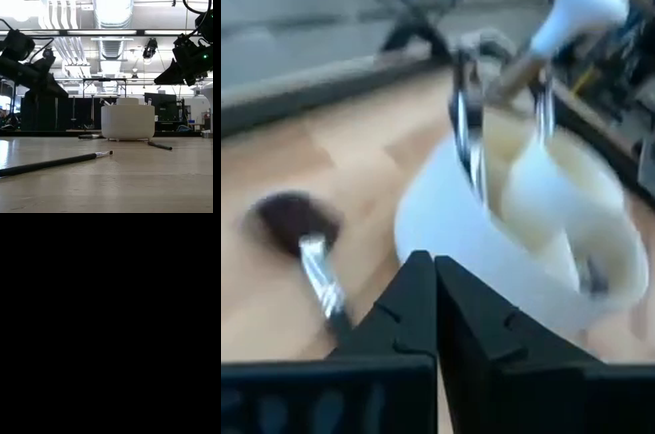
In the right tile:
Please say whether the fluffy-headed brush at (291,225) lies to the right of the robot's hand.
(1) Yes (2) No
(2)
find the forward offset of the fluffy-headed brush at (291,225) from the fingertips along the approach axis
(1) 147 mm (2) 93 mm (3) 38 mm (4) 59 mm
(1)
